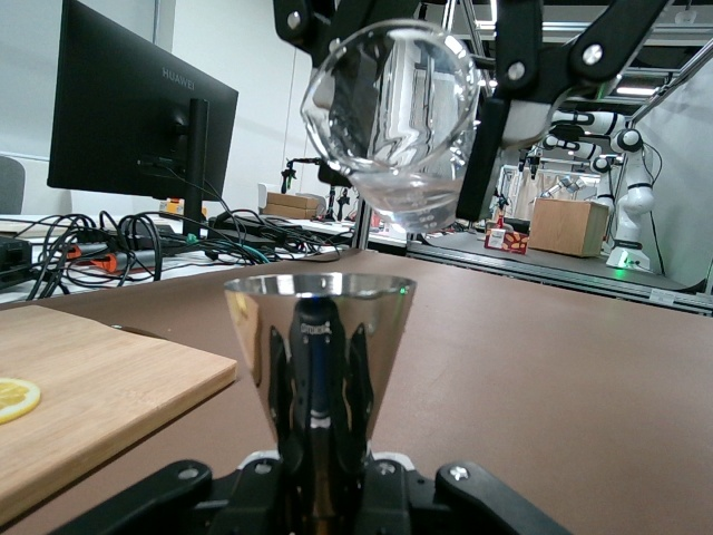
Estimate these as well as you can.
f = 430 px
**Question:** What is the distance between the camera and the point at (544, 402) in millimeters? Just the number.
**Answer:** 413

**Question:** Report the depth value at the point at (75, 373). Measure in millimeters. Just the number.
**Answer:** 303

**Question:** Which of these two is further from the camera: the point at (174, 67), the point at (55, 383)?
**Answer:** point at (174, 67)

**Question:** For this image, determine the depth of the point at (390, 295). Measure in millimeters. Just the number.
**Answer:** 96

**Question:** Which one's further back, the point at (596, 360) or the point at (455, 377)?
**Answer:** point at (596, 360)

